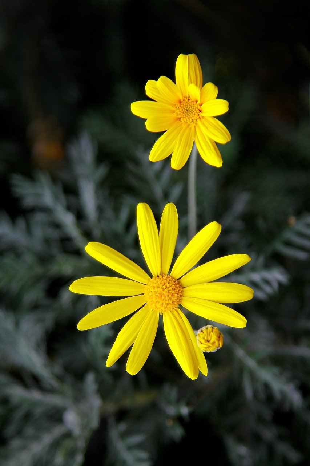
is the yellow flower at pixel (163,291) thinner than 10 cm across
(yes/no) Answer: Yes
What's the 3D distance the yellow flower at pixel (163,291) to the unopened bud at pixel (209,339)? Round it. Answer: 3 cm
